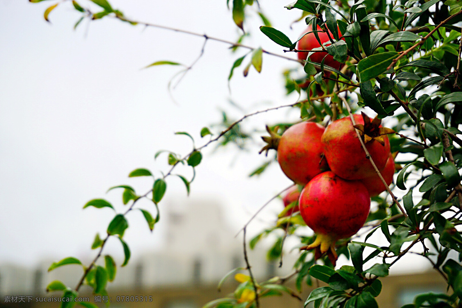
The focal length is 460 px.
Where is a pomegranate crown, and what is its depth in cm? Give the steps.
Location: (372, 129)
Opposite edges: (356, 124), (393, 133)
Apparent size = √((393 − 356)² + (133 − 124)²) = 38 px
Physical size ≈ 4.3 cm
Depth = focal length × physical size ÷ apparent size = 460 × 4.3 ÷ 38 = 52.1 cm
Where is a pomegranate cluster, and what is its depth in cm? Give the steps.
Location: (334, 174)
Opposite edges: (323, 255), (341, 119)
Apparent size = √((341 − 323)² + (255 − 119)²) = 137 px
Physical size ≈ 16.5 cm
Depth = focal length × physical size ÷ apparent size = 460 × 16.5 ÷ 137 = 55.4 cm
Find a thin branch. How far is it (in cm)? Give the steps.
Location: (203, 36)
Opposite edges: (113, 16), (298, 61)
Apparent size = √((298 − 113)² + (61 − 16)²) = 190 px
Physical size ≈ 29.9 cm
Depth = focal length × physical size ÷ apparent size = 460 × 29.9 ÷ 190 = 72.4 cm
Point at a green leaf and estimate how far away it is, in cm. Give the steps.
Location: (429, 66)
Opposite edges: (397, 69), (448, 70)
Apparent size = √((448 − 397)² + (70 − 69)²) = 51 px
Physical size ≈ 5.6 cm
Depth = focal length × physical size ÷ apparent size = 460 × 5.6 ÷ 51 = 50.5 cm
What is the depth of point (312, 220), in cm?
55.9
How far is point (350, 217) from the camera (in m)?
0.549
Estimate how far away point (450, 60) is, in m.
0.628
